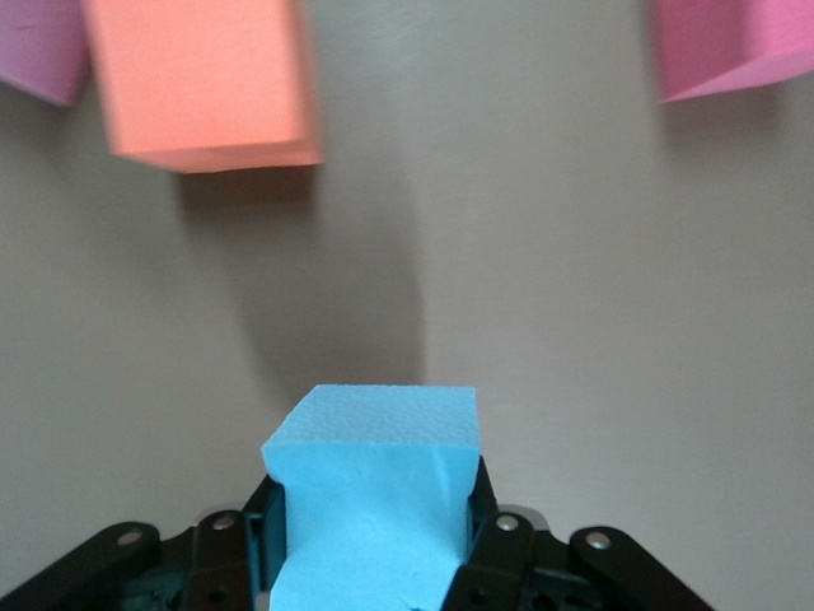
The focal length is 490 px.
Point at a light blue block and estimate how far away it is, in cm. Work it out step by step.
Position in the image: (374, 463)
Edge pixels: (286, 498), (467, 498)
Span in the image = 467 − 286 = 181 px
Real span ≈ 5.0 cm
Depth = focal length × real span ÷ span in the image = 490 × 5.0 ÷ 181 = 13.5 cm
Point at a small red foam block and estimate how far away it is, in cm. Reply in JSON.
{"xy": [207, 83], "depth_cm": 15.6}
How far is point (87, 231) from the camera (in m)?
0.22
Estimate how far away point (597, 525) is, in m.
0.25
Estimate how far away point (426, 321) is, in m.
0.23
